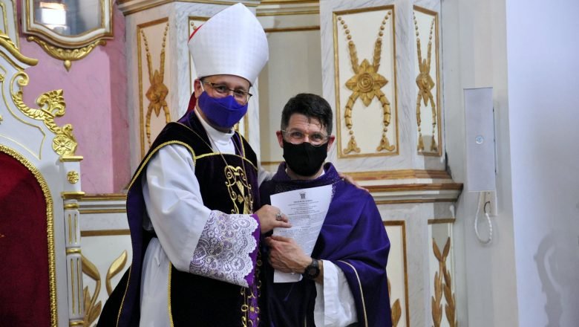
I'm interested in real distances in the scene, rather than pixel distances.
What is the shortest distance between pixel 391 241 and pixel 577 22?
1.74m

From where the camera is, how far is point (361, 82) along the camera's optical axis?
16.7 feet

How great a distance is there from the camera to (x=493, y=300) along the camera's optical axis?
16.5ft

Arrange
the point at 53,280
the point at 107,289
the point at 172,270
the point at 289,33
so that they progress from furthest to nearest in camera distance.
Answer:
the point at 289,33
the point at 107,289
the point at 53,280
the point at 172,270

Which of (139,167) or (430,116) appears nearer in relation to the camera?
(139,167)

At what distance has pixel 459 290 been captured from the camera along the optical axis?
5238 mm

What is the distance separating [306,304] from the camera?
3174mm

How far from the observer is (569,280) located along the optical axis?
5129 millimetres

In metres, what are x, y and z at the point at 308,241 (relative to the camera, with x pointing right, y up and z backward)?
(0.07, -0.28, -3.16)

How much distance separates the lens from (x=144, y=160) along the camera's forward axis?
115 inches

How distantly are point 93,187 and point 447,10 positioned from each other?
2.36 meters

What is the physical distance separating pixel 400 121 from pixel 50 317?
2266 millimetres

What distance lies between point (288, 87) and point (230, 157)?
2.57 m

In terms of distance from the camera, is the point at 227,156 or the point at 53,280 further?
the point at 53,280

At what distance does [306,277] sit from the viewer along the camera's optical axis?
122 inches

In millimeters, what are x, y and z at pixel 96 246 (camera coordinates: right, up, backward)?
(-1010, -434, -4625)

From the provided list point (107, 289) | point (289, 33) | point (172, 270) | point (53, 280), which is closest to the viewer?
point (172, 270)

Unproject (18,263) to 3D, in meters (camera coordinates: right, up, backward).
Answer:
(-1.13, -0.42, -3.68)

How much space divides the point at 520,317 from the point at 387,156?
45.5 inches

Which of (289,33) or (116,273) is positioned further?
(289,33)

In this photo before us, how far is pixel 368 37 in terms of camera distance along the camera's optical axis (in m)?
5.07

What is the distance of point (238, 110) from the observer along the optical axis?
297cm

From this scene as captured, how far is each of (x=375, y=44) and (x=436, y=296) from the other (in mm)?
1476
